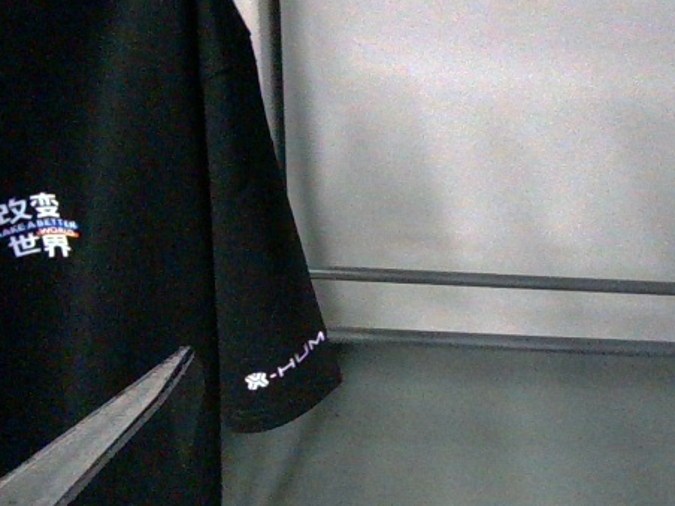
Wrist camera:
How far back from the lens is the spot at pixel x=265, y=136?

0.366 metres.

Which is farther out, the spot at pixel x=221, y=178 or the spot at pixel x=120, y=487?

Looks like the spot at pixel x=221, y=178.

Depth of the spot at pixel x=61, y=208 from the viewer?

0.360 metres, roughly.

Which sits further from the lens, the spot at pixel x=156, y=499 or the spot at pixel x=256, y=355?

Probably the spot at pixel x=256, y=355.

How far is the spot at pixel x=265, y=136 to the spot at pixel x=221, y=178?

Roughly 0.037 metres.

